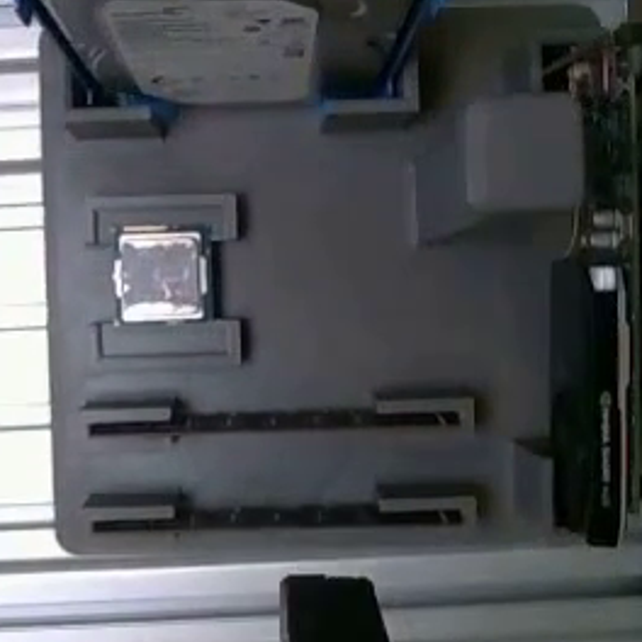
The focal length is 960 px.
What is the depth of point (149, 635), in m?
0.378
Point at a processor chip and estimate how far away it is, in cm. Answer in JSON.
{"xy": [159, 263], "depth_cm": 35.5}
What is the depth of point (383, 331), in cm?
36.7
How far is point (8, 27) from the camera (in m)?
0.375
